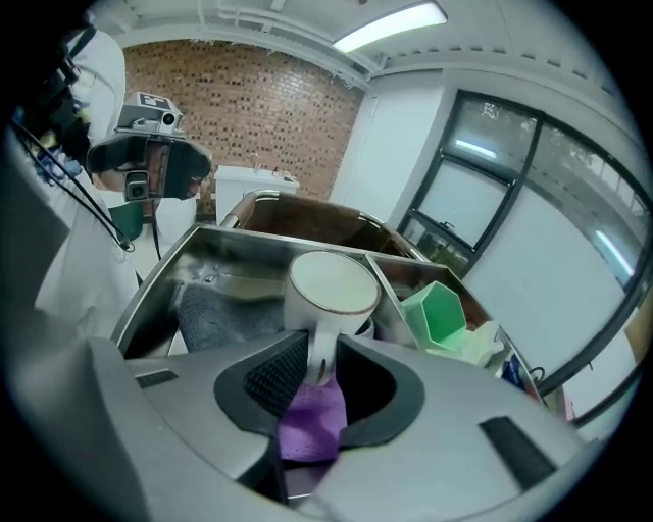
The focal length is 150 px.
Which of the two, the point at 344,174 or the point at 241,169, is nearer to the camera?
the point at 241,169

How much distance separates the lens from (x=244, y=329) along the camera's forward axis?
14.7 centimetres

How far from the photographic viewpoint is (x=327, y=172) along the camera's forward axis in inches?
100.31

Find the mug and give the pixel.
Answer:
[330, 290]

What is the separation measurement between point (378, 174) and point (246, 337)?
2.246 meters

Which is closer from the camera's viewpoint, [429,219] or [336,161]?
[429,219]

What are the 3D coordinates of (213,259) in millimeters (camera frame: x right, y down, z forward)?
(-143, 4, 175)

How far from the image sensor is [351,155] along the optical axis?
7.495 feet

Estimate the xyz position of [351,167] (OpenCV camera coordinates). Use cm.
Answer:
(45.0, -147.3, 231.4)

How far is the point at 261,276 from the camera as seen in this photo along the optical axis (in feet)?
0.671

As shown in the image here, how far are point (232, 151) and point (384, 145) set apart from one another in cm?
207.4

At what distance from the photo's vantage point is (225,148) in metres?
1.635

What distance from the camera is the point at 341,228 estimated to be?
54.7cm

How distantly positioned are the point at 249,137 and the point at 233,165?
46.3 centimetres

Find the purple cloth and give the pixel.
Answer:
(310, 423)

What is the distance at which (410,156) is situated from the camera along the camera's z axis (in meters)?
1.425

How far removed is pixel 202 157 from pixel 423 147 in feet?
6.564

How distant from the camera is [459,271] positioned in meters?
1.375

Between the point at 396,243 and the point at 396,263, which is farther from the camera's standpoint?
the point at 396,243
